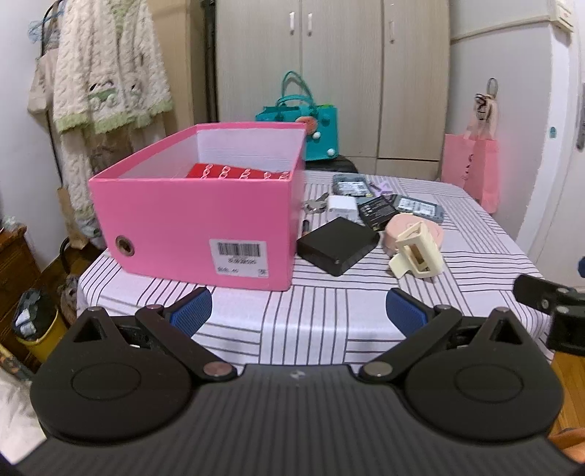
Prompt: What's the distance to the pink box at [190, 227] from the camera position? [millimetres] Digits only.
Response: 223

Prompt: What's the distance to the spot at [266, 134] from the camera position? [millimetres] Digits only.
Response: 455

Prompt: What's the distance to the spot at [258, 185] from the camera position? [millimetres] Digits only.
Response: 199

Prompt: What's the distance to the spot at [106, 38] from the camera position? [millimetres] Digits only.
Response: 633

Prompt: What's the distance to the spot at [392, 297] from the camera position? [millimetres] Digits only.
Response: 130

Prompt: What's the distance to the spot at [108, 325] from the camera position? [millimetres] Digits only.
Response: 72

